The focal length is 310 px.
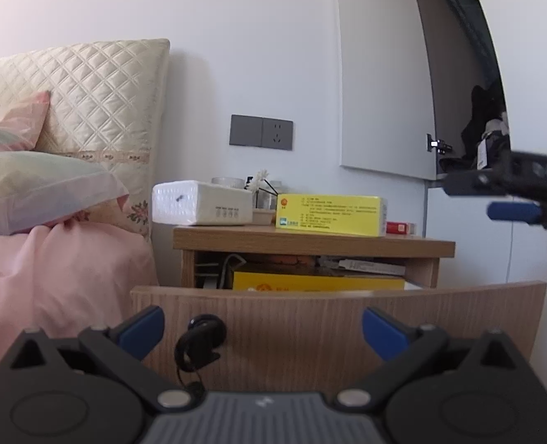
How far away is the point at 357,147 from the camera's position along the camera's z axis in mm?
850

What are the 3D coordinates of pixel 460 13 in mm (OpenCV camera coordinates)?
(792, -897, 883)

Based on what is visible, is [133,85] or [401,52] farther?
[401,52]

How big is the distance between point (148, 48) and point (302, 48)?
45.1 centimetres

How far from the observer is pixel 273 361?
0.181 meters

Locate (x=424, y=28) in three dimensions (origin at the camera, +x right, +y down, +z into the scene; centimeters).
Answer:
(57.1, -74.2, 88.3)

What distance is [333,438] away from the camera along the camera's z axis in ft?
0.149

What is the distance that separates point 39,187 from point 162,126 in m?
0.497

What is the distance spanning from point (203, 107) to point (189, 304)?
0.718m

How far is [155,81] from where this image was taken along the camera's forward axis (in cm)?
65.4

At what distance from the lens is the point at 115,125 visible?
1.966 feet

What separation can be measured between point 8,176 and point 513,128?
96.3cm

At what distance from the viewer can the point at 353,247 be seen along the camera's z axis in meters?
0.375

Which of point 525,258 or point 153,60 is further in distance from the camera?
point 153,60

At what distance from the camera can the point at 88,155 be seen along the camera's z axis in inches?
22.81

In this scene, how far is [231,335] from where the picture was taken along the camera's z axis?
17.6cm

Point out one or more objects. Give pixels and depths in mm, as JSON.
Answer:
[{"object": "pulled-out drawer", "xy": [335, 313], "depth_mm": 187}, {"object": "black hook", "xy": [198, 338], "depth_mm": 150}]

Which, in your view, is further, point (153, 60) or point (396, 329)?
point (153, 60)
